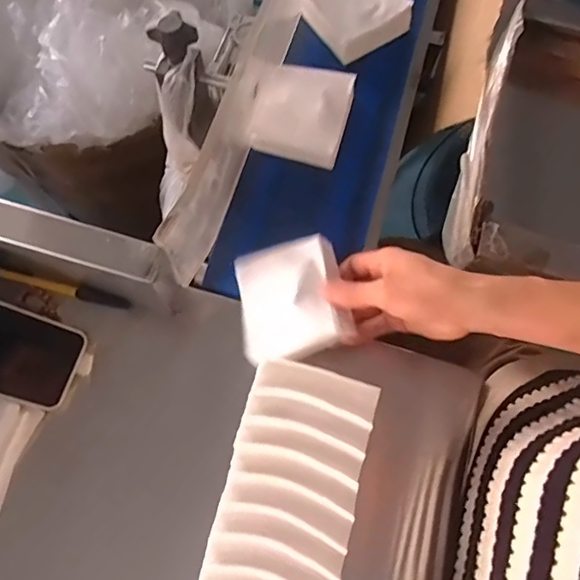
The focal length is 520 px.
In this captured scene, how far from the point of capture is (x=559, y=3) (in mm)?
526

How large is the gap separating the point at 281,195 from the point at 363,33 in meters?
0.204

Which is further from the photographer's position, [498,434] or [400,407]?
[400,407]

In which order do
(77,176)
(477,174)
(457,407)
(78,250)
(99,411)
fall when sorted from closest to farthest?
1. (78,250)
2. (477,174)
3. (99,411)
4. (457,407)
5. (77,176)

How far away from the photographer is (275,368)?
40.1 cm

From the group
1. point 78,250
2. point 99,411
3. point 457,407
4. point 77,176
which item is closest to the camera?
point 78,250

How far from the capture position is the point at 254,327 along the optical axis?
1.589ft

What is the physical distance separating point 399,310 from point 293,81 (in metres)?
0.289

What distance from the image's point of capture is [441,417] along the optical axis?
2.608 feet

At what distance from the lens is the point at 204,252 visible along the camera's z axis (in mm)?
513

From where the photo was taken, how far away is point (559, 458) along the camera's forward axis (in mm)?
330

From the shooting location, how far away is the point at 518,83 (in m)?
0.620

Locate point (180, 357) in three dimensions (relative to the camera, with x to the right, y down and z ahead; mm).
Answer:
(-116, 71, 549)

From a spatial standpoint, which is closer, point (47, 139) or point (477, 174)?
point (477, 174)

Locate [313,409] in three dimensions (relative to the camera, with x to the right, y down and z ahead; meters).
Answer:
(0.018, 0.090, 0.391)

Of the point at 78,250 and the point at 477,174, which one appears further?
the point at 477,174

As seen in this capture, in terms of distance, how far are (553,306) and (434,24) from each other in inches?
17.90

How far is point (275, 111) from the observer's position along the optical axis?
0.536 meters

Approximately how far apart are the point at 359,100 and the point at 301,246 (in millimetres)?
215

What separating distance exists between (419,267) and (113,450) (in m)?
0.386

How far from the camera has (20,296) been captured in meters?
0.498

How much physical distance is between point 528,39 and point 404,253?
30.8cm

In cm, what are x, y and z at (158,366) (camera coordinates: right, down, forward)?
(-14.0, 8.2, 55.3)
